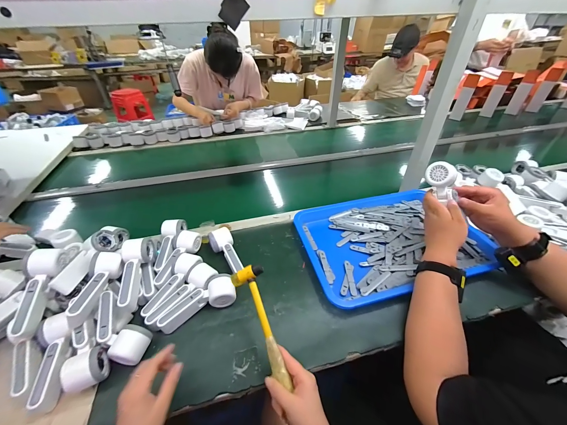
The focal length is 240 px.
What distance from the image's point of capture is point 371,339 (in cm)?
48.7

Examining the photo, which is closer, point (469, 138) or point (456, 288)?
point (456, 288)

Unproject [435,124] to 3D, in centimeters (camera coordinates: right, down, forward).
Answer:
(42.9, -24.9, 68.0)

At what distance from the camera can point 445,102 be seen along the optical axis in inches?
25.42

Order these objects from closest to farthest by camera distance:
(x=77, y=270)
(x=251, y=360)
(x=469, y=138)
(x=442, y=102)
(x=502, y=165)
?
(x=251, y=360) < (x=77, y=270) < (x=442, y=102) < (x=469, y=138) < (x=502, y=165)

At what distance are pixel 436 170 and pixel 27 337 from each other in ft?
2.98

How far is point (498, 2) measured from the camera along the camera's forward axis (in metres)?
0.60

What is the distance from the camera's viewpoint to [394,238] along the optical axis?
2.218 ft

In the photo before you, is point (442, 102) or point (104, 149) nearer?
point (442, 102)

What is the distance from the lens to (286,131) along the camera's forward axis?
1343 millimetres

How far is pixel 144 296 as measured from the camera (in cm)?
53.5

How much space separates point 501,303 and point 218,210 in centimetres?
139.9

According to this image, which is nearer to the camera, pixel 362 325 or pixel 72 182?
pixel 362 325

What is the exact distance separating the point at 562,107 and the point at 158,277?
8.470ft

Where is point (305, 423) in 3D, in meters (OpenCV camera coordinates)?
(0.032, 0.309, 0.353)

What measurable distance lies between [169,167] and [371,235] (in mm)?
1157

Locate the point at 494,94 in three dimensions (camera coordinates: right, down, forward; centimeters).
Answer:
(126.3, -70.4, 144.4)

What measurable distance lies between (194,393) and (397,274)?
19.19 inches

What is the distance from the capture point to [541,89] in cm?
147.6

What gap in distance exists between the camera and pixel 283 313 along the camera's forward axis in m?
0.54

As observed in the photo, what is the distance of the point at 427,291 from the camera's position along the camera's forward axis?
0.48m

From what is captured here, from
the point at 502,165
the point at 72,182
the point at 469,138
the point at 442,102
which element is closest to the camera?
the point at 442,102

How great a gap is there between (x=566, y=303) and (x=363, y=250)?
0.45m
